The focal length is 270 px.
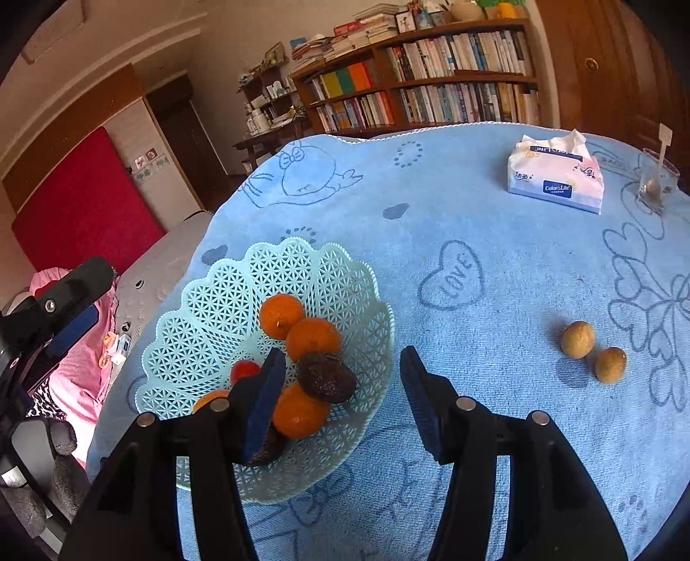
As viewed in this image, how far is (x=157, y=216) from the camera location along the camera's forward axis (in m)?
2.787

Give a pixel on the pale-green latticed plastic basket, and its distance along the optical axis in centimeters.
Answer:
(207,311), 24.0 centimeters

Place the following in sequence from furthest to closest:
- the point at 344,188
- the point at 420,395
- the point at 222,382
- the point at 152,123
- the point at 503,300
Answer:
the point at 152,123, the point at 344,188, the point at 222,382, the point at 503,300, the point at 420,395

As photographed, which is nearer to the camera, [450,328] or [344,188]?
[450,328]

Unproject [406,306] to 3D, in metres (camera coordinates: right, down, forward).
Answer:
(0.053, 0.018, 0.217)

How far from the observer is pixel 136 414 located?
175mm

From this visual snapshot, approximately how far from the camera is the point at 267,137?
1995 mm

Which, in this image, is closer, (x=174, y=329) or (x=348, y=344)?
(x=348, y=344)

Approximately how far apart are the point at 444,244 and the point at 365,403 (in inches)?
6.95

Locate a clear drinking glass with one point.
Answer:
(656,186)

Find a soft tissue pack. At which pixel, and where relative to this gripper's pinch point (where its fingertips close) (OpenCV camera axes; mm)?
(556,177), offset (242, -157, 80)

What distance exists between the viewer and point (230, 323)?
0.245 meters

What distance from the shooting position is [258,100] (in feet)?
7.335

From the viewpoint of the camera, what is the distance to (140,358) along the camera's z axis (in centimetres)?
22.1

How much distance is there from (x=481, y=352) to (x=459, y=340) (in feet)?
0.062

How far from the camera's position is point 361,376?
0.533 feet

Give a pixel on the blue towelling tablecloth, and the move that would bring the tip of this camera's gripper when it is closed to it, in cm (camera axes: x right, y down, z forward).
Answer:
(496, 268), offset (13.6, -5.1, 7.9)

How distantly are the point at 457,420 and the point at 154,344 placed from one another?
0.813ft

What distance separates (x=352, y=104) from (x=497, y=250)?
5.653 feet

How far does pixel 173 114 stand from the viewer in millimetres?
3673

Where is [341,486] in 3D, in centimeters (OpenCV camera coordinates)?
(-0.1, 12.7, 13.1)
